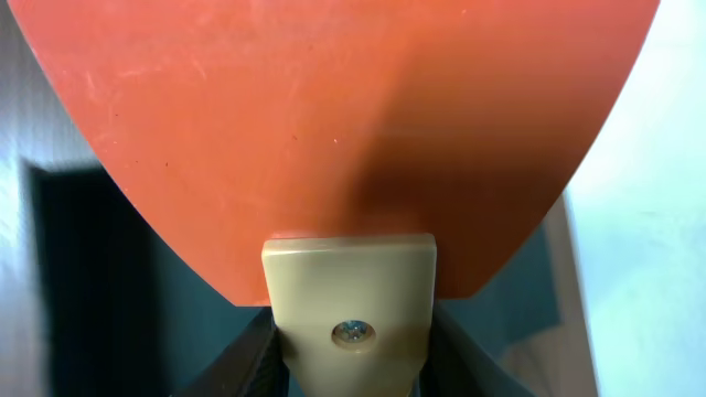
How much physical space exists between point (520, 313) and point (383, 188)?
376 millimetres

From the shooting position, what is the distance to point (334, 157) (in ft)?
0.22

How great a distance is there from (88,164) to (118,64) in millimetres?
231

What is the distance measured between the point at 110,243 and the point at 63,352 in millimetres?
73

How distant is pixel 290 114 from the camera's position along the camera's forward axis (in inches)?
2.47

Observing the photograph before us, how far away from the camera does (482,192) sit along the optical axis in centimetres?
6.8

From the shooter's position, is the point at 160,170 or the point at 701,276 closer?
the point at 160,170

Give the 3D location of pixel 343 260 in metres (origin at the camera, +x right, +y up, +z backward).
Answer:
(-0.001, -0.013, -0.071)

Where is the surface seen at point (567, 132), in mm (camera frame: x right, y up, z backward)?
(38, 11, -63)

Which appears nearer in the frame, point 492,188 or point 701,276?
point 492,188

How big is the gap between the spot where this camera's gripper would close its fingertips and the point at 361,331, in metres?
0.01

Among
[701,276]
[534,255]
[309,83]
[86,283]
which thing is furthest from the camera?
[534,255]

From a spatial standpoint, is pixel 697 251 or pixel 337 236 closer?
pixel 337 236

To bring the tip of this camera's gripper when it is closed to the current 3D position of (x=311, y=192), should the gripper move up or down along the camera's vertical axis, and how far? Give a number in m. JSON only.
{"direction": "up", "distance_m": 0.036}

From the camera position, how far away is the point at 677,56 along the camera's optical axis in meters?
0.31

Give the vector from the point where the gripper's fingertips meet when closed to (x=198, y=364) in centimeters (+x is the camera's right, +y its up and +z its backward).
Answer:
(-10.9, -8.6, -16.0)

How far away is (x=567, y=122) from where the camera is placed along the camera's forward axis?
0.203 ft

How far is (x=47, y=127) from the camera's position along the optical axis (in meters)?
0.24

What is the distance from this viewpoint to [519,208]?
0.228 ft

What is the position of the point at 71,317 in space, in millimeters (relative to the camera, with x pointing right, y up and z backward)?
(-182, -78, -231)

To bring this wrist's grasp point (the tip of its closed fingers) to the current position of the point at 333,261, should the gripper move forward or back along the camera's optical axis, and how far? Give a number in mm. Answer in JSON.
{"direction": "back", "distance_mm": 24}

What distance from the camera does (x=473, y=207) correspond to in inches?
2.74

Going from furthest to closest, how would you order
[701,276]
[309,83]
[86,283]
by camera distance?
[701,276] > [86,283] > [309,83]

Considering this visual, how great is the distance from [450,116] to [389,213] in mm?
22

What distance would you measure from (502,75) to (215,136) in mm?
51

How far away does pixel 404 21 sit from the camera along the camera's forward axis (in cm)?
5.5
